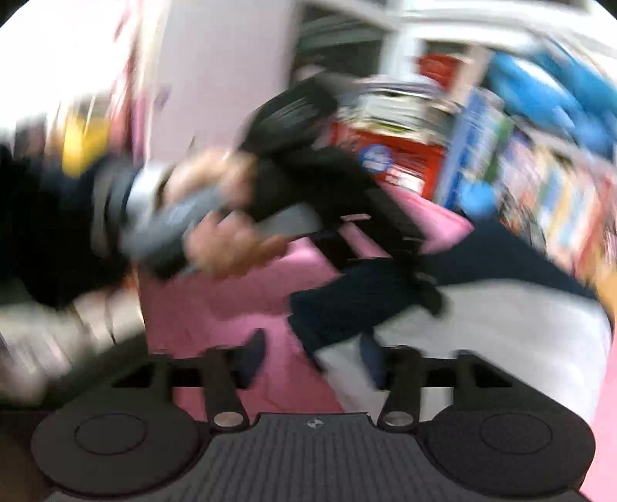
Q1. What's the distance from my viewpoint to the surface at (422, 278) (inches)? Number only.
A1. 6.9

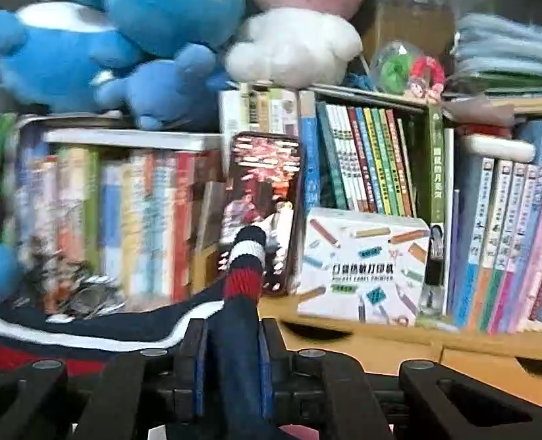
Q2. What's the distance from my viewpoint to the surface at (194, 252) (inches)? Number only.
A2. 19.4

